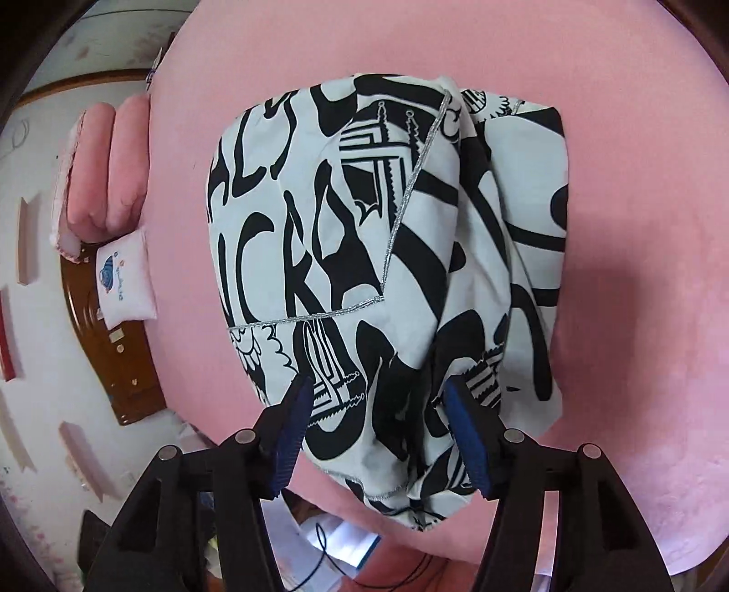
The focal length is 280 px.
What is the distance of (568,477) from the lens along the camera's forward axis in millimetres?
57

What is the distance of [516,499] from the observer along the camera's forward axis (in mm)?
49

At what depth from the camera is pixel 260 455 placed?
72 millimetres

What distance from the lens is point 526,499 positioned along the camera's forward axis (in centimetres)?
4.8
